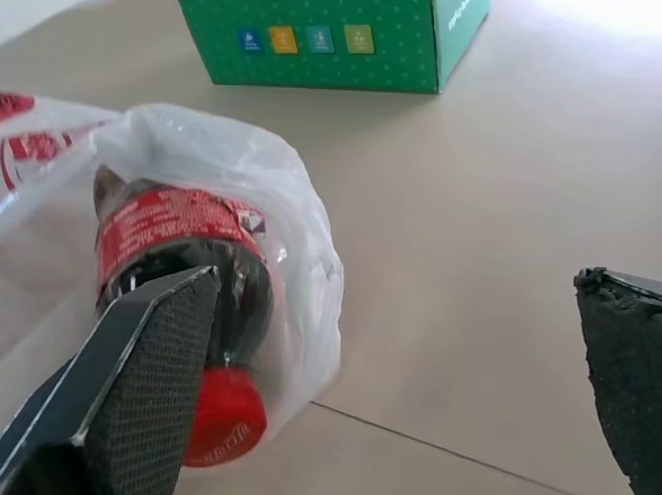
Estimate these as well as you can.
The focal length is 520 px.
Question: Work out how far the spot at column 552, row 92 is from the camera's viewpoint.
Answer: 323 millimeters.

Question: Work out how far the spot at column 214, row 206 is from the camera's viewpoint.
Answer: 173 millimeters.

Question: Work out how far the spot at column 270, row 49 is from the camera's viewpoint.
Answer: 381 millimeters.

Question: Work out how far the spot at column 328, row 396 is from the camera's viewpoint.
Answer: 199 millimeters.

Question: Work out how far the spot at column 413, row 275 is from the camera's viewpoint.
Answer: 235 millimeters.

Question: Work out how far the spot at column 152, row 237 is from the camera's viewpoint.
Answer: 163 millimeters.

